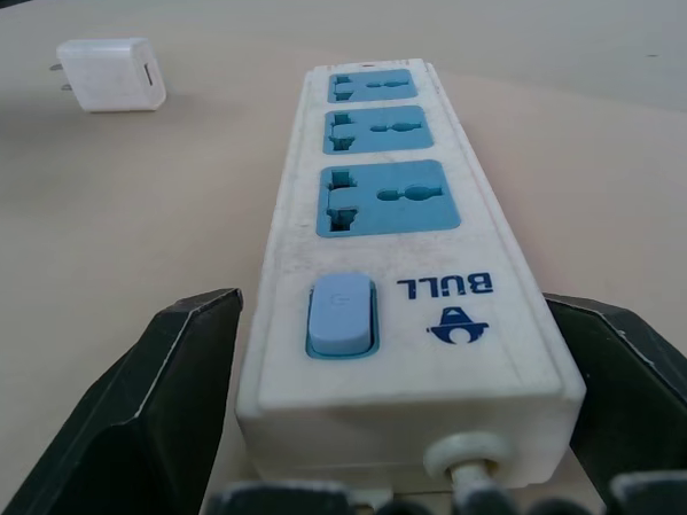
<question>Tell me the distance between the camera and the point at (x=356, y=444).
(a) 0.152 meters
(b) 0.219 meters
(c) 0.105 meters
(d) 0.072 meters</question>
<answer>(d) 0.072 meters</answer>
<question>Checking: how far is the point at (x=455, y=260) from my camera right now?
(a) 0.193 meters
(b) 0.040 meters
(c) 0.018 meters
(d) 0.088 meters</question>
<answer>(d) 0.088 meters</answer>
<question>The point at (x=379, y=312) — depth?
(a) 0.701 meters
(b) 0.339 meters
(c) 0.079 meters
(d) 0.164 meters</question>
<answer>(c) 0.079 meters</answer>
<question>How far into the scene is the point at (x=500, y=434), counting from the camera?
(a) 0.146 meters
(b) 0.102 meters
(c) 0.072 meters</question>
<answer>(c) 0.072 meters</answer>
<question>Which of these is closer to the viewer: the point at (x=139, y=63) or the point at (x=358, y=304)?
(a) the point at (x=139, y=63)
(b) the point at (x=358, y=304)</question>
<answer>(b) the point at (x=358, y=304)</answer>
